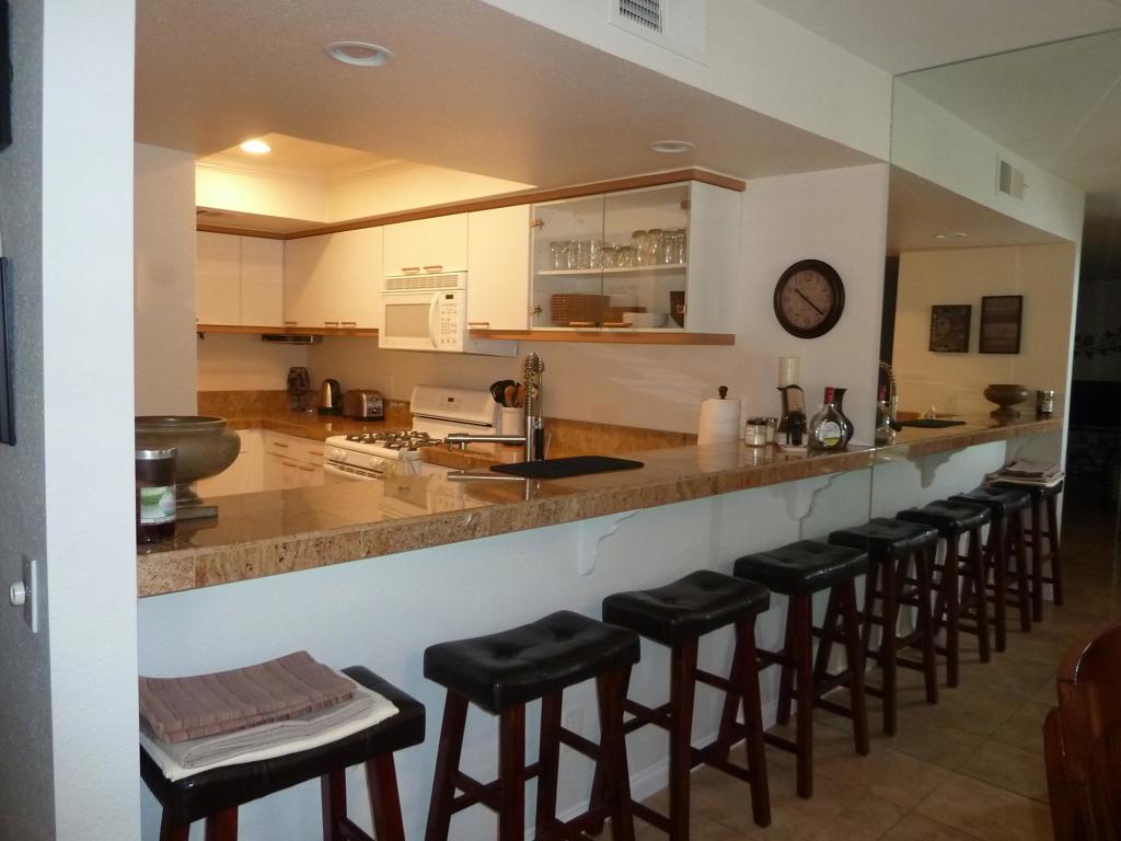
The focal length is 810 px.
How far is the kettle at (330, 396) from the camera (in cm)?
543.4
